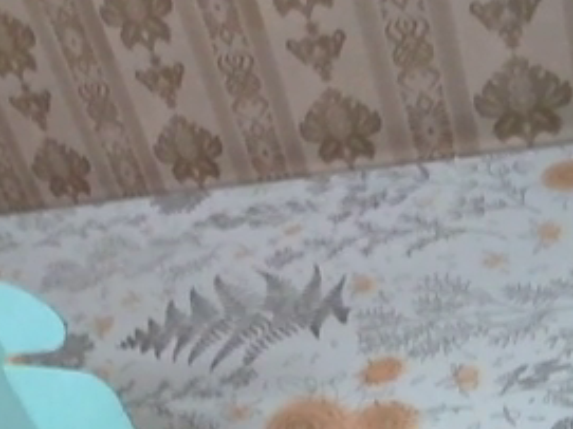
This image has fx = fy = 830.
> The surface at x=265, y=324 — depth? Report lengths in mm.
About 533 mm from the camera.
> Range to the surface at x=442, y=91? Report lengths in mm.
656 mm or so.
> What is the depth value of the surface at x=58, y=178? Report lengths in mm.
Looks like 800 mm.
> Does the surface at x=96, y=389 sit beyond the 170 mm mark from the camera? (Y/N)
Y
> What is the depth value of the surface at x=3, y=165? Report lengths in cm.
Close to 80.9 cm.
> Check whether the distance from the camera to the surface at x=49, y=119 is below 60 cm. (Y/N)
N
